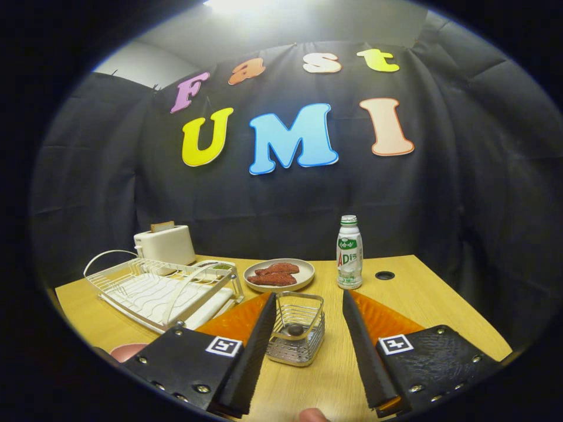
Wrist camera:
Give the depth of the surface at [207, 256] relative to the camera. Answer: 77.0 cm.
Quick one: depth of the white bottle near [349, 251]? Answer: 38.2 cm.
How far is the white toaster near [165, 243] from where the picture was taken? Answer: 54.6 cm.
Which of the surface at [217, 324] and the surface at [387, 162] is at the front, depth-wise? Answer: The surface at [217, 324].
